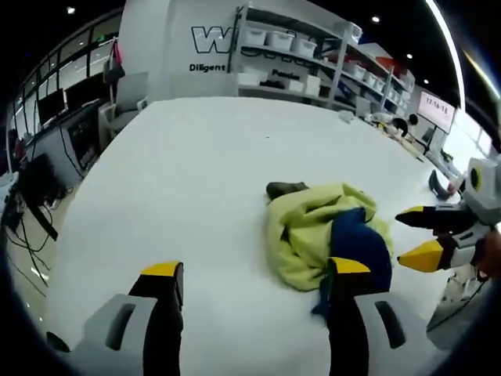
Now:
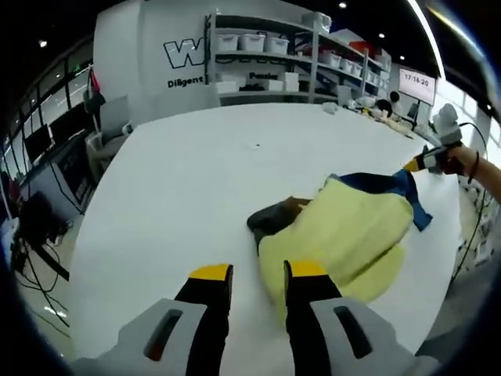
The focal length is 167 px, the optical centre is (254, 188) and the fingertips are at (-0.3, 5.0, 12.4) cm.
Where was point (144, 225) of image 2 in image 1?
[139, 196]
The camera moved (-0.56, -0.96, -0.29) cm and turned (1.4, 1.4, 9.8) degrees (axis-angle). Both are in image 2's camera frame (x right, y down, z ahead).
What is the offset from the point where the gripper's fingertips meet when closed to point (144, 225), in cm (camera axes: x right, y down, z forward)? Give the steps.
In image 1: (139, 196)
Lens distortion: too large to triangulate
Depth by eye ≈ 23.5 cm
Right of the camera ≈ -18.8 cm
Down from the camera ≈ 6.3 cm
From the fingertips = (right, down, depth) − fingertips = (-18.8, 6.3, 23.5) − (-0.3, 5.0, 12.4) = (-18.5, 1.3, 11.1) cm
Would the fingertips close on that exact spot? no
